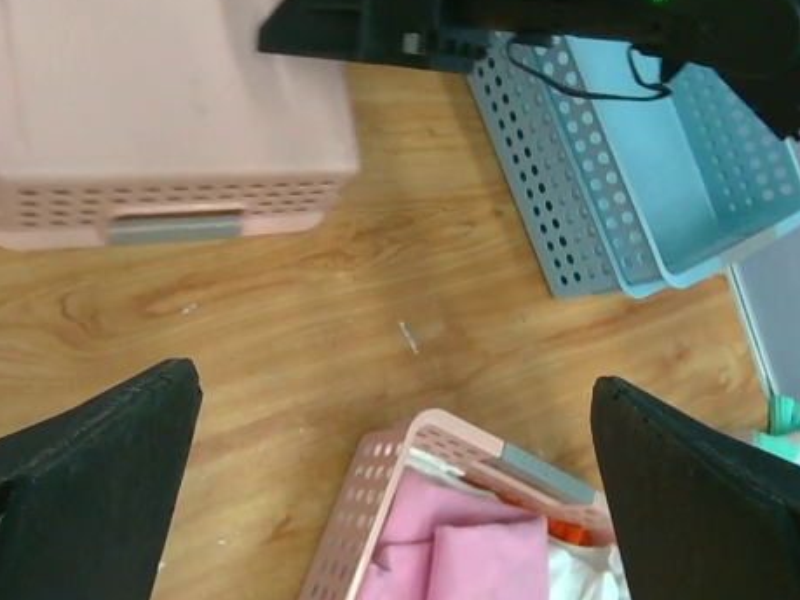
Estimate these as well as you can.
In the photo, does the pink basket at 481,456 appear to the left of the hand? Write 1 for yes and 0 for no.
0
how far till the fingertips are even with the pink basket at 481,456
0.117 meters
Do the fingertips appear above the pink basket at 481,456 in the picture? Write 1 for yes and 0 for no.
1
